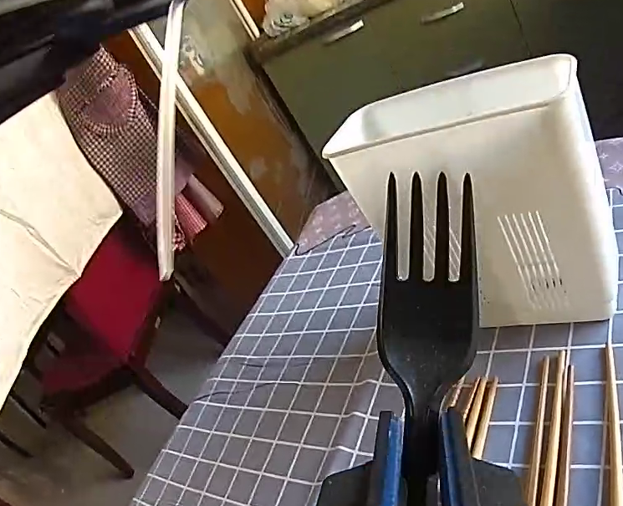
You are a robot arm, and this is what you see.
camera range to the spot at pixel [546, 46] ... 157.2 cm.
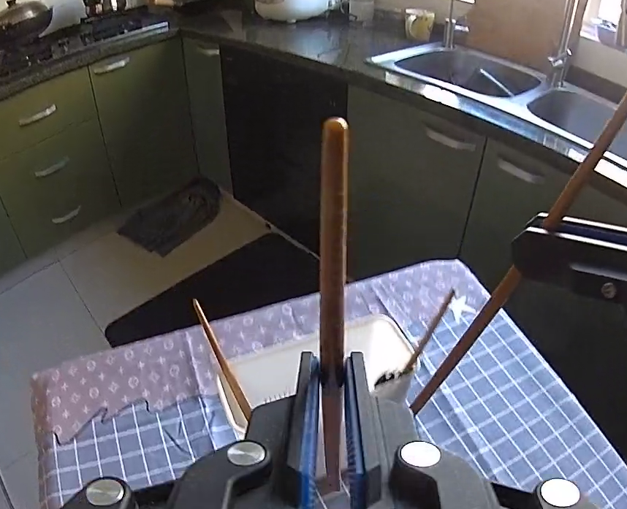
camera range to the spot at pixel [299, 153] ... 139.3 cm.
